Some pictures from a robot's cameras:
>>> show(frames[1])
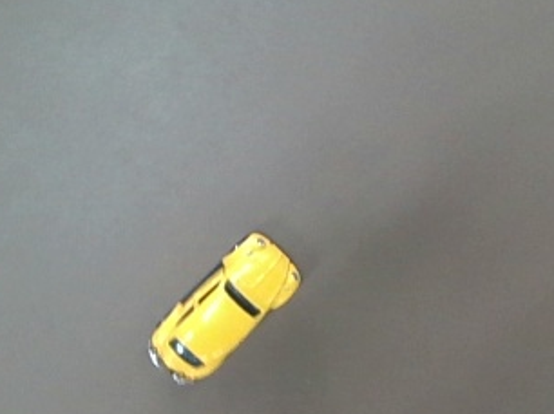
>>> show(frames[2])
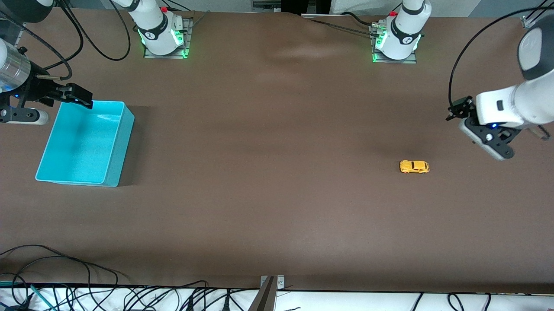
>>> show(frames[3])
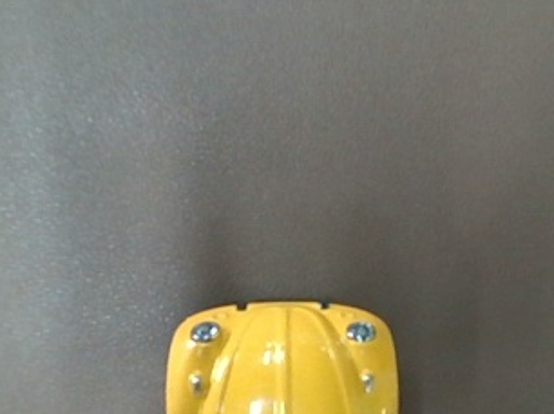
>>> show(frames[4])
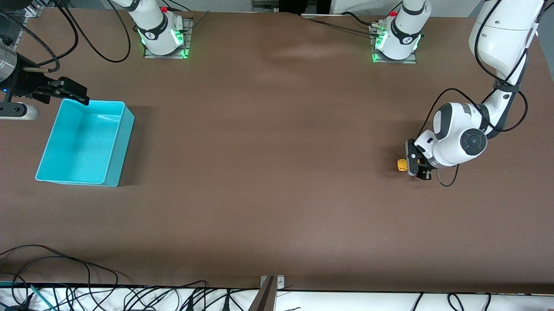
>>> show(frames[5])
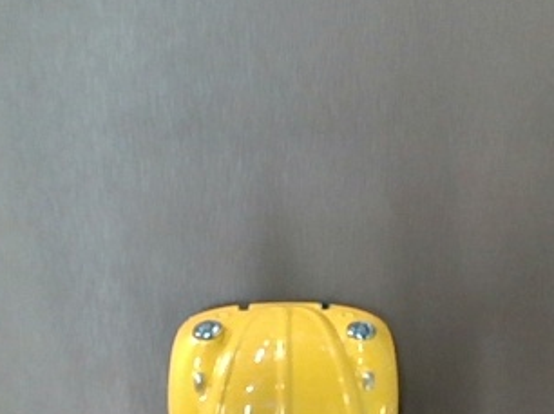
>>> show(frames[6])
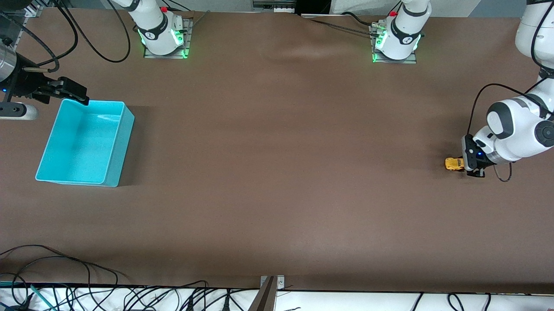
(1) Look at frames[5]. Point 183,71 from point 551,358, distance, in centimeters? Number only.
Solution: 10.3
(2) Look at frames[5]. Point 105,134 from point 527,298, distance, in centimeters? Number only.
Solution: 10.0
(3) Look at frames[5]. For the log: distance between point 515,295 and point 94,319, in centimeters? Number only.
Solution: 9.4
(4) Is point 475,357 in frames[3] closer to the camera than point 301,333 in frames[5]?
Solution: No.
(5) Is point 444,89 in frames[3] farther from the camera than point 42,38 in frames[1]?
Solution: No.
